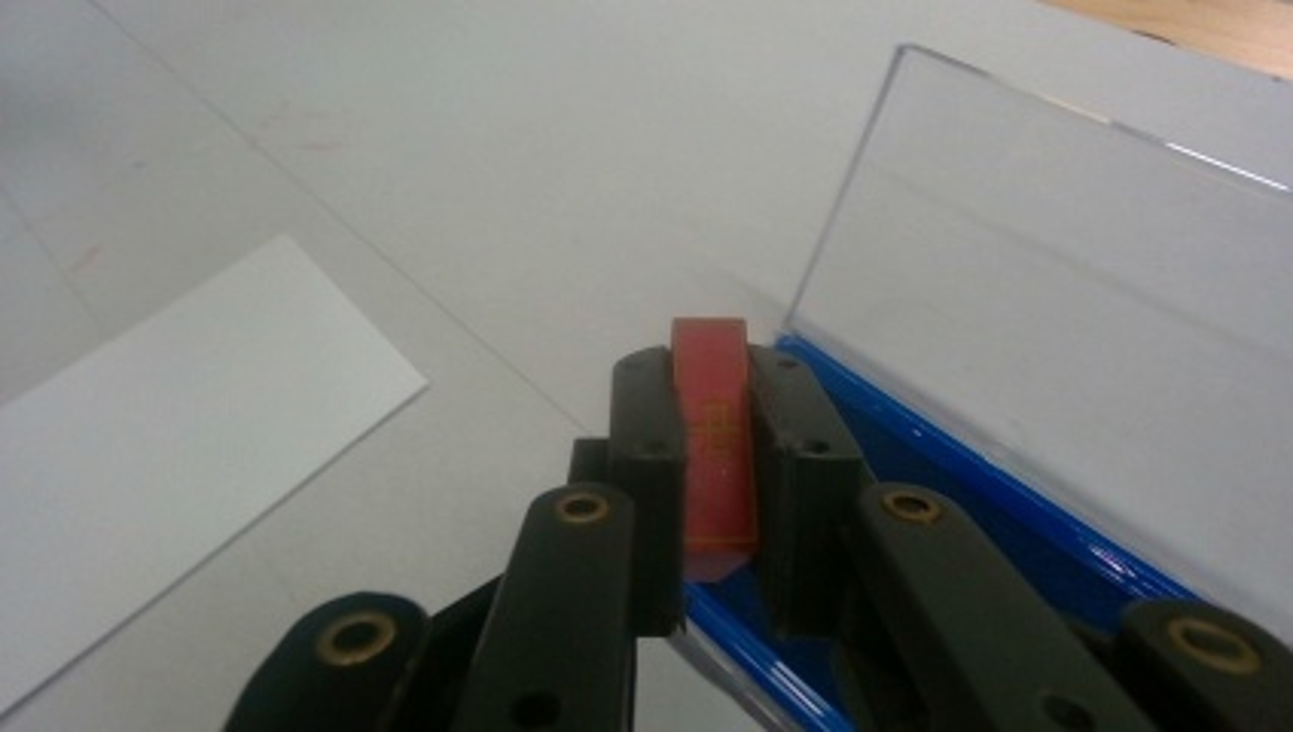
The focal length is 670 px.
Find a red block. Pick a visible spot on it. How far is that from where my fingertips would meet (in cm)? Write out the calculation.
Where the fingertips would meet: pixel (697, 404), depth: about 11.2 cm
Red block: pixel (712, 358), depth: about 10.0 cm
Ahead = object depth - fingertip depth = 10.0 - 11.2 = -1.2 cm
Right of the fingertips: about 0.1 cm
Down from the fingertips: about -0.8 cm
Distance = sqrt(ahead^2 + right^2 + down^2) = sqrt((-1.2)^2 + 0.1^2 + (-0.8)^2) = 1.4 cm
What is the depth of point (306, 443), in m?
0.211
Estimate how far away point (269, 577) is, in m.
0.188
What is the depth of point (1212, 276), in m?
0.218
